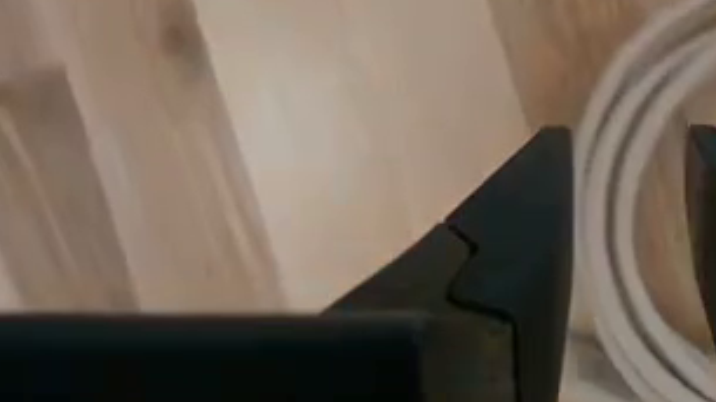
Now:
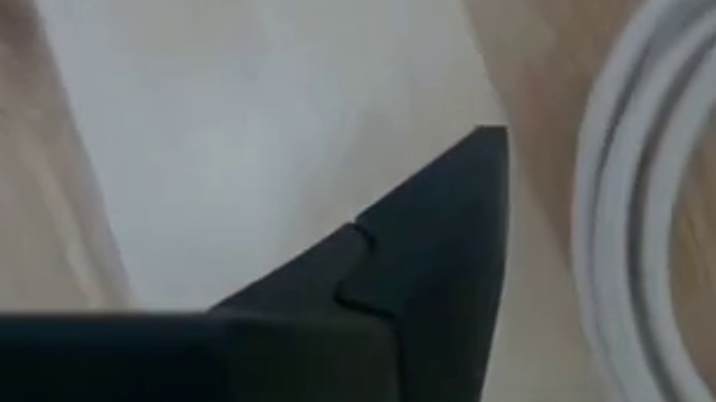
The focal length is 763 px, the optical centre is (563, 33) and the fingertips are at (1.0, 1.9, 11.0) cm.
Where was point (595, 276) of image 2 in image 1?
[587, 234]
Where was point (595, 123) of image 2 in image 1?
[588, 126]
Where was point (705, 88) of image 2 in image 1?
[665, 107]
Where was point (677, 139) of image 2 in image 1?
[643, 141]
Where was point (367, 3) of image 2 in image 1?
[432, 37]
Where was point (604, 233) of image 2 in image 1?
[591, 209]
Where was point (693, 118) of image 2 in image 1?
[656, 128]
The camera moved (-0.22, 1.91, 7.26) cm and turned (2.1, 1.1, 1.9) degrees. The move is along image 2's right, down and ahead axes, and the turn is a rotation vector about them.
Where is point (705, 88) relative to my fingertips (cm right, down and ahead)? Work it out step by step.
Same point in image 1: (665, 107)
Lens distortion: small
Without the rotation = (665, 107) rotated by (-2.1, -1.1, -1.9) degrees = (653, 132)
Parallax in x = 653 − 705 = -52 px
Pixels from centre = 653 − 563 = 90 px
Depth = (focal length × move right − pixels from centre × move ahead) ÷ parallax = (763 × (-0.22) − 90 × 7.26) ÷ (-52) = (-167.86 − 653.4) ÷ (-52) = -821.26 ÷ (-52) = 15.8 cm
Right of the camera = (x − centre x) × depth ÷ focal length = (705 − 563) × 15.8 ÷ 763 = 2.9 cm
Down from the camera = (y − centre y) × depth ÷ focal length = (88 − 33) × 15.8 ÷ 763 = 1.1 cm
Offset = (right, down, depth) − fingertips = (2.9, 1.1, 15.8) − (1.0, 1.9, 11.0) = (1.9, -0.8, 4.8) cm
If I closed now, would that point be between the fingertips? no
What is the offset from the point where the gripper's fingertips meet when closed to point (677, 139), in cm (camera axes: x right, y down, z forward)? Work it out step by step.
Same point in image 1: (643, 141)
Lens distortion: small
Without the rotation = (643, 141) rotated by (-2.1, -1.1, -1.9) degrees = (633, 167)
Parallax in x = 633 − 677 = -44 px
Pixels from centre = 633 − 563 = 70 px
Depth = (focal length × move right − pixels from centre × move ahead) ÷ parallax = (763 × (-0.22) − 70 × 7.26) ÷ (-44) = (-167.86 − 508.2) ÷ (-44) = -676.06 ÷ (-44) = 15.4 cm
Right of the camera = (x − centre x) × depth ÷ focal length = (677 − 563) × 15.4 ÷ 763 = 2.3 cm
Down from the camera = (y − centre y) × depth ÷ focal length = (139 − 33) × 15.4 ÷ 763 = 2.1 cm
Offset = (right, down, depth) − fingertips = (2.3, 2.1, 15.4) − (1.0, 1.9, 11.0) = (1.3, 0.2, 4.4) cm
If I closed now, would that point be between the fingertips? no
